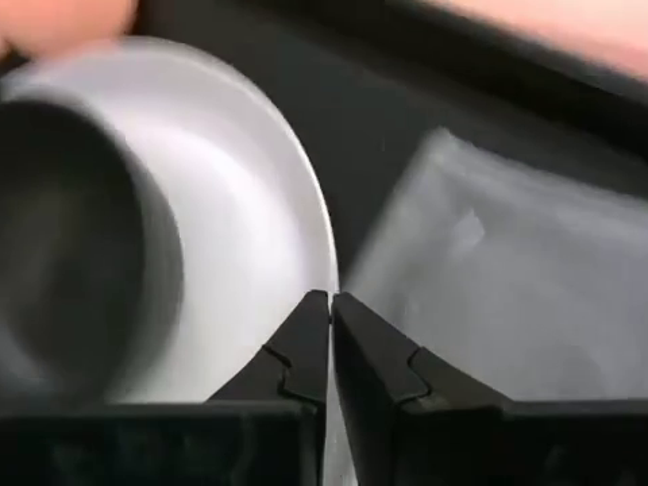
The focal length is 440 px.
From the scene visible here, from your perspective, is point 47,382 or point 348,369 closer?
point 348,369

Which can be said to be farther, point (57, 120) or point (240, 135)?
point (240, 135)

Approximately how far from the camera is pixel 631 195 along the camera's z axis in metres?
0.191

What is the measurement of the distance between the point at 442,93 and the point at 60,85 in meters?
0.213

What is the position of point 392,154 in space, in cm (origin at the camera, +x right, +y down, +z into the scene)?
(3.3, -4.4, 21.8)

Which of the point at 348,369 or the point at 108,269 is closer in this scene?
the point at 348,369

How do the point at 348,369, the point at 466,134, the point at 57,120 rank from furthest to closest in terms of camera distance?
the point at 466,134 > the point at 57,120 > the point at 348,369

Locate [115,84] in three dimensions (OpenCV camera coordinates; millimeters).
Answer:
(-118, -90, 241)

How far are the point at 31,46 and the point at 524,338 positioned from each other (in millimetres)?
302

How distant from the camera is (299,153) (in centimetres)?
19.9

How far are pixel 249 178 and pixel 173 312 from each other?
3.01 inches

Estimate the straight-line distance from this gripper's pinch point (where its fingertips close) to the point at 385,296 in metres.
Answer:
0.090

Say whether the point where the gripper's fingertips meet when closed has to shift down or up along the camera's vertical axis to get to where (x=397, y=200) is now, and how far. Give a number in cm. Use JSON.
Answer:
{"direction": "up", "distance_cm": 3.9}

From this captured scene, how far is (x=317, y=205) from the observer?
19.6 cm

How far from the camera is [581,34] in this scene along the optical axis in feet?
0.691

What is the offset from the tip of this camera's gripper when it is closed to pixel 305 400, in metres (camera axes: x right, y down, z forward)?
(-0.006, 0.002, -0.052)

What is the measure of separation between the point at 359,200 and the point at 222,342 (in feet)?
0.315

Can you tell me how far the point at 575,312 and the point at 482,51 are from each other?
123 millimetres

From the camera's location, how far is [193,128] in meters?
0.234

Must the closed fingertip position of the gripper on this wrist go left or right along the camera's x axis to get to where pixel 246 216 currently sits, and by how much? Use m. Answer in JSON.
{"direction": "left", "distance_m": 0.043}

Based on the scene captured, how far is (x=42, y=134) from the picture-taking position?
182 mm

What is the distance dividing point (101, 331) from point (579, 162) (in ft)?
0.759

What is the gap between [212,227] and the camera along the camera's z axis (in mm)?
223

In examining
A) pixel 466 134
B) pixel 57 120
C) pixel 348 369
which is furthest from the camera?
pixel 466 134

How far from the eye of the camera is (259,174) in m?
0.220

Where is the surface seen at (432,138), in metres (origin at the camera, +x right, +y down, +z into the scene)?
(0.052, -0.051, 0.215)

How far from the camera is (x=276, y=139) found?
20.8cm
